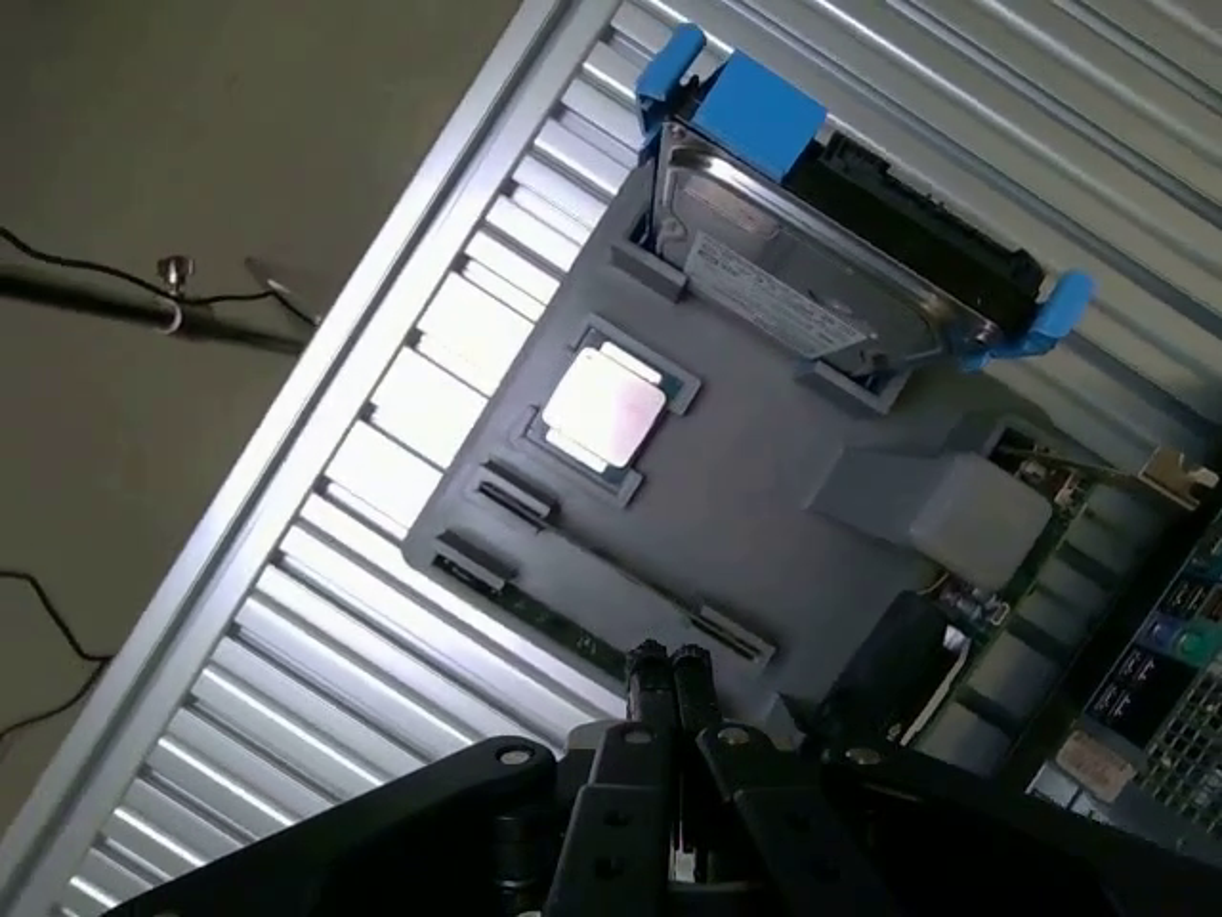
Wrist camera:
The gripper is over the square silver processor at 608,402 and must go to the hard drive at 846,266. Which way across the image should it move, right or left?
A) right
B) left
A
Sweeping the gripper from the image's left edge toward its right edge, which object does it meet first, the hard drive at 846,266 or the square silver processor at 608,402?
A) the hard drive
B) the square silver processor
B
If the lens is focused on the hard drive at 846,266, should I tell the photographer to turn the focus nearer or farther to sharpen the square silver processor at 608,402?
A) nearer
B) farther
B
